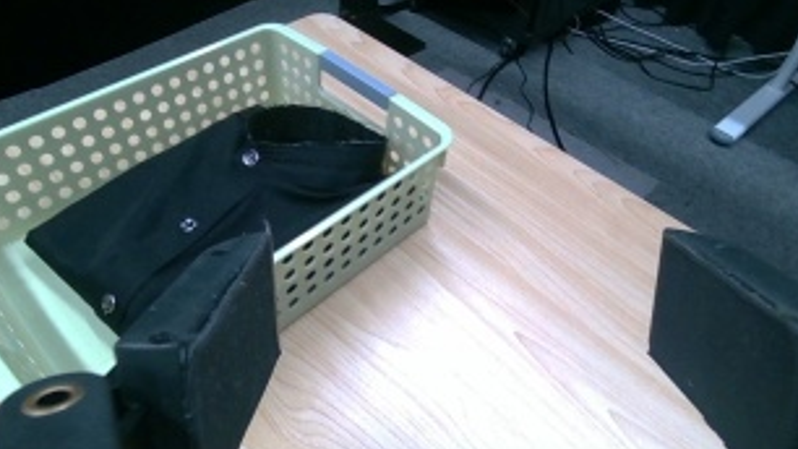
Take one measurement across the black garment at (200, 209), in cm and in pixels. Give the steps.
True size ≈ 23.5 cm
Edge pixels: (69, 282), (359, 123)
Size in pixels = √((359 - 69)² + (282 - 123)²) = 331 px
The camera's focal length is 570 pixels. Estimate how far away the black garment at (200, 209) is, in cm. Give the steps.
Distance = focal length · true size / size in pixels = 570 · 23.5 / 331 = 40.5 cm
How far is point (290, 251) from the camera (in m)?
0.31
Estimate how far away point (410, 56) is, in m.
1.83
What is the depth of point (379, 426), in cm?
33.5
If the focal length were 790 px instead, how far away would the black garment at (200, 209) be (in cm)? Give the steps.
Distance = focal length · true size / size in pixels = 790 · 23.5 / 331 = 56.1 cm
